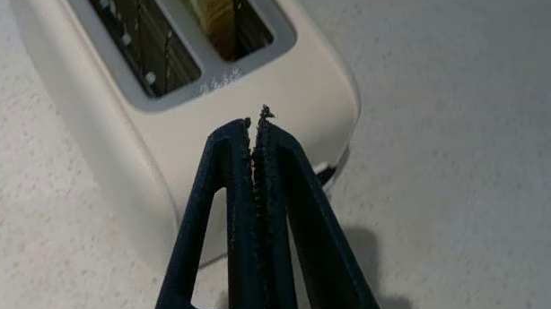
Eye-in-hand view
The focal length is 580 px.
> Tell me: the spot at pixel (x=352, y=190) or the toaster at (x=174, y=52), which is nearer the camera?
toaster at (x=174, y=52)
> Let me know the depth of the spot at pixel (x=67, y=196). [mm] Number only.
404
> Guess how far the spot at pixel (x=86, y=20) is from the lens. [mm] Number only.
277
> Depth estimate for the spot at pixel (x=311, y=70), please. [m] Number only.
0.285
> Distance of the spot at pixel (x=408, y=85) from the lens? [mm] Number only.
492
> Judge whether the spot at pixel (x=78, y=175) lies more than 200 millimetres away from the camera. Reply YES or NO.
YES
